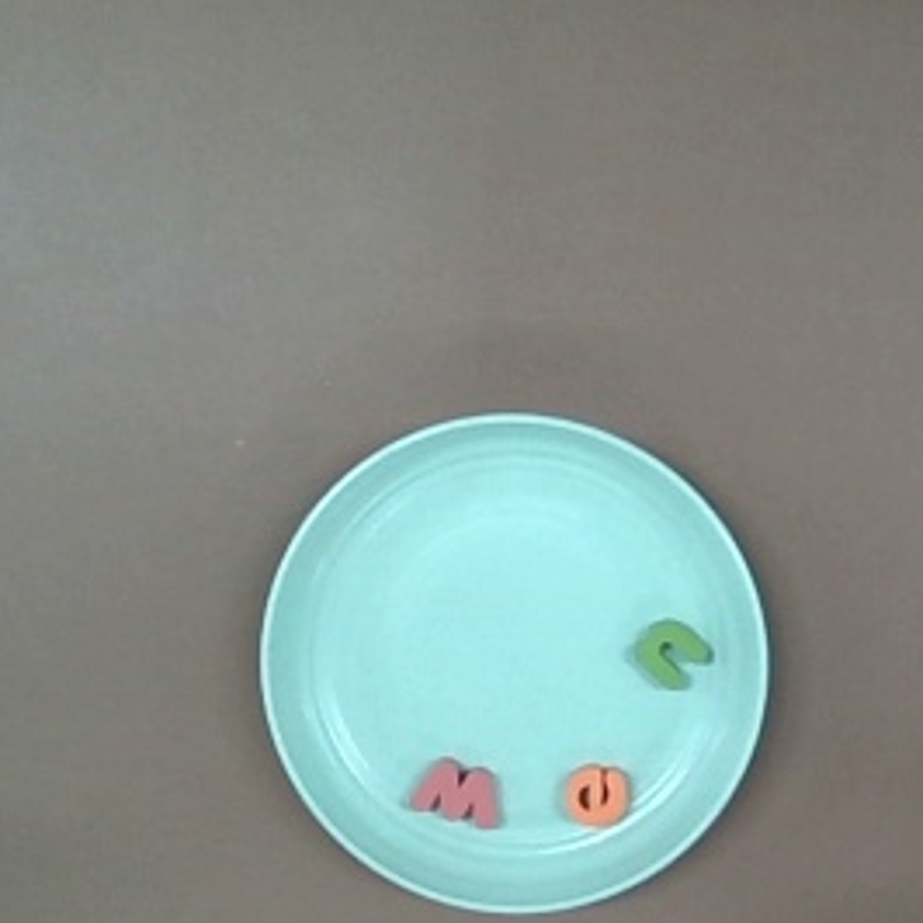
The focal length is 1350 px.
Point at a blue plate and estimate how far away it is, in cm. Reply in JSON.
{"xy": [470, 588], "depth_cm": 54.0}
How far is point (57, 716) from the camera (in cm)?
55.9
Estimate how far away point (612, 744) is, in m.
0.55
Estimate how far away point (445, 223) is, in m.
0.53
